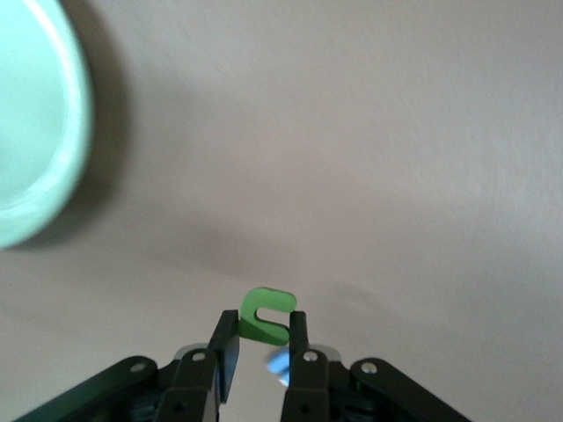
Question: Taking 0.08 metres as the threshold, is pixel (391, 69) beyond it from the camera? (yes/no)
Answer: Yes

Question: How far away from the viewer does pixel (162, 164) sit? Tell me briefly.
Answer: About 0.218 metres.

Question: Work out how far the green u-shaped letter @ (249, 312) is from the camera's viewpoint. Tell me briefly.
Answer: Close to 0.153 metres.

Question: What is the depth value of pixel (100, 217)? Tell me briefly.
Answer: The camera is 0.231 metres from pixel (100, 217).

